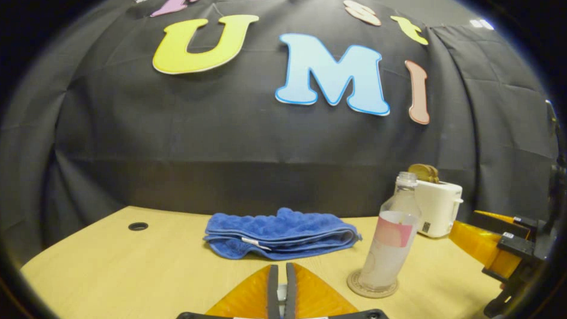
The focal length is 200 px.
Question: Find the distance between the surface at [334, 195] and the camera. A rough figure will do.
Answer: About 573 millimetres.

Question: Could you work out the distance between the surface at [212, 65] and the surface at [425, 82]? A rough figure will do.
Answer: About 763 millimetres.

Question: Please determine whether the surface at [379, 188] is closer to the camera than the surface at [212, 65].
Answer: No.

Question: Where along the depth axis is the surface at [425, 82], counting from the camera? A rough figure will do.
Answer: About 541 millimetres.

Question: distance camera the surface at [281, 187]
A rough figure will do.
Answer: About 551 millimetres.

